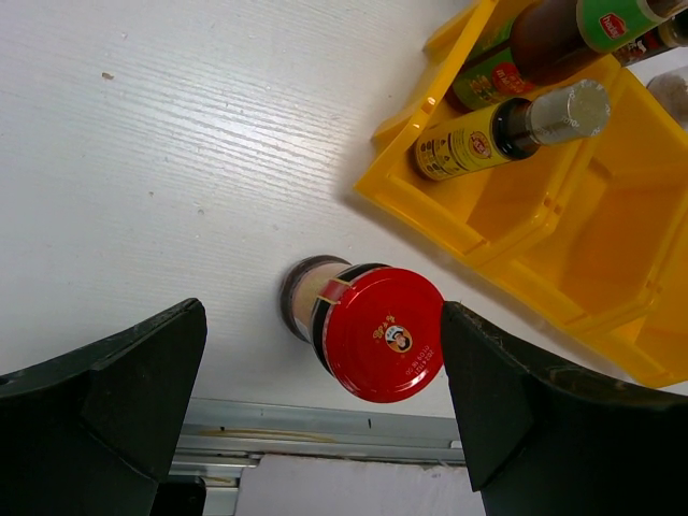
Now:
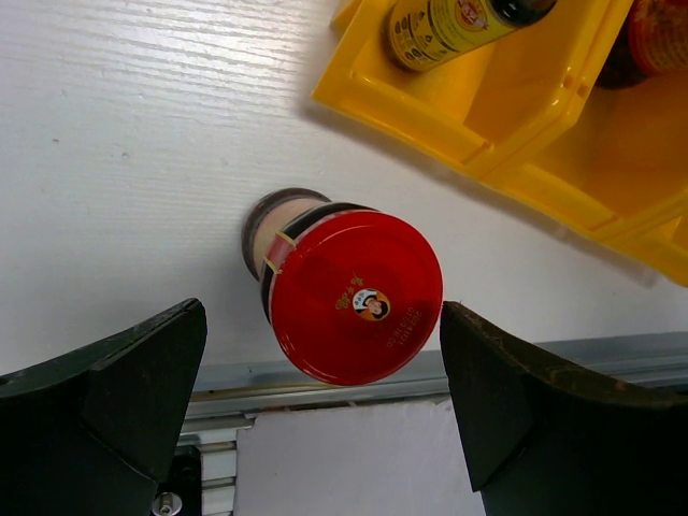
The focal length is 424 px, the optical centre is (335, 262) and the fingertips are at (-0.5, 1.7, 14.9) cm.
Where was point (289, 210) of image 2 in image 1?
[331, 268]
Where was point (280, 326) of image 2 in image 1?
[330, 345]
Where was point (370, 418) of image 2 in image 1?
[363, 474]
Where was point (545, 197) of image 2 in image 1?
[529, 291]
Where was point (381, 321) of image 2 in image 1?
[403, 353]
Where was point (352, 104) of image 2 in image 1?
[383, 197]
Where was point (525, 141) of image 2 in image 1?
[514, 242]
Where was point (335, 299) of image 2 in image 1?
[373, 329]
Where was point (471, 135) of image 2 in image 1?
[472, 233]
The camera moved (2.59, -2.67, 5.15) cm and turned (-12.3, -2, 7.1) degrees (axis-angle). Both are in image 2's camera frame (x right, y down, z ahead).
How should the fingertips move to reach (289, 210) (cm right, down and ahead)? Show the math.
In image 1: (331, 268)
Lens distortion: small
Corrected for the turn = (331, 268) rotated by (12.3, 2, -7.1) degrees = (341, 176)
Disparity in x = 341 - 289 = 52 px
Pixels from centre = 341 - 335 = 6 px
Depth = (focal length · move right - pixels from centre · move ahead) / disparity = (424 · 2.59 - 6 · 5.15) / 52 = (1098.16 - 30.9) / 52 = 1067.26 / 52 = 20.5 cm
Right of the camera = (x - centre x) · depth / focal length = (289 - 335) · 20.5 / 424 = -2.2 cm
Down from the camera = (y - centre y) · depth / focal length = (210 - 262) · 20.5 / 424 = -2.5 cm
From the fingertips = (right, down, depth) - fingertips = (-2.2, -2.5, 20.5) - (-0.5, 1.7, 14.9) = (-1.7, -4.2, 5.6) cm
Between the fingers? no
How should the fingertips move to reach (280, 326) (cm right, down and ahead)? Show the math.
In image 1: (330, 345)
Lens distortion: small
Corrected for the turn = (330, 345) rotated by (12.3, 2, -7.1) degrees = (349, 252)
Disparity in y = 252 - 326 = -74 px
Pixels from centre = 252 - 262 = -10 px
Depth = (focal length · move down - pixels from centre · move ahead) / disparity = (424 · (-2.67) - (-10) · 5.15) / (-74) = (-1132.08 - (-51.5)) / (-74) = -1080.58 / (-74) = 14.6 cm
Right of the camera = (x - centre x) · depth / focal length = (280 - 335) · 14.6 / 424 = -1.9 cm
Down from the camera = (y - centre y) · depth / focal length = (326 - 262) · 14.6 / 424 = 2.2 cm
From the fingertips = (right, down, depth) - fingertips = (-1.9, 2.2, 14.6) - (-0.5, 1.7, 14.9) = (-1.4, 0.5, -0.3) cm
Between the fingers? yes
